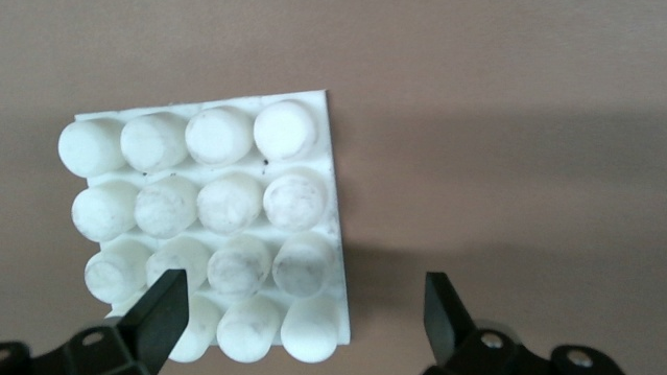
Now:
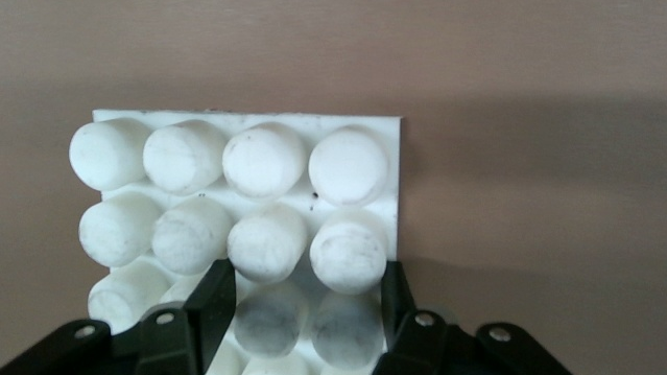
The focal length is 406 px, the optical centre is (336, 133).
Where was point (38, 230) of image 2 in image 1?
out of view
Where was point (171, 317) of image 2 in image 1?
on the gripper
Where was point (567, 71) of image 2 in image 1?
[186, 36]
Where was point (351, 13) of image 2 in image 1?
[42, 3]
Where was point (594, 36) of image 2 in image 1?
[199, 10]
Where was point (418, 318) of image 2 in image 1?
on the gripper
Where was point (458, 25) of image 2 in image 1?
[113, 8]
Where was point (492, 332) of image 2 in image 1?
on the gripper
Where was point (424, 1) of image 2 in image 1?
out of view
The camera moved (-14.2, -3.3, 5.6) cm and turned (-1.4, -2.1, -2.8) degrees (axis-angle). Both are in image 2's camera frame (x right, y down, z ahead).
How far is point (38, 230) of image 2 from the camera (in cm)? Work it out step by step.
Match in image 1: out of view, so can't triangulate
Estimated depth: about 18.9 cm
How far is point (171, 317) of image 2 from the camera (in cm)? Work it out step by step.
Match in image 1: it moves with the camera, so can't triangulate
Estimated depth: about 11.4 cm
